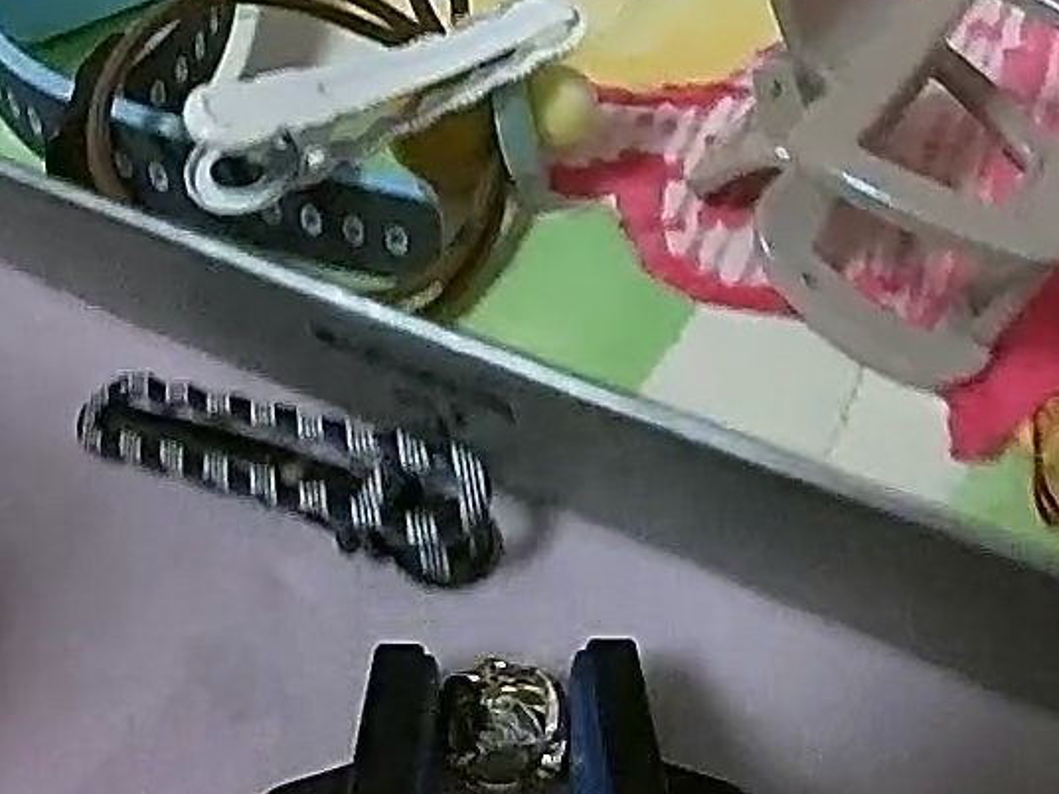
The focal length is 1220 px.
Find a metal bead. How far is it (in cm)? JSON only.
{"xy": [506, 721], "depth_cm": 12.2}
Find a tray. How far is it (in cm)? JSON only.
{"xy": [870, 514], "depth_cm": 10.4}
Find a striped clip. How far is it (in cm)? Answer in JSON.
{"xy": [297, 455], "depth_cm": 14.3}
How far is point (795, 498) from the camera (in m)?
0.109
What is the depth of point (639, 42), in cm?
20.0
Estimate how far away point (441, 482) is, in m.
0.137
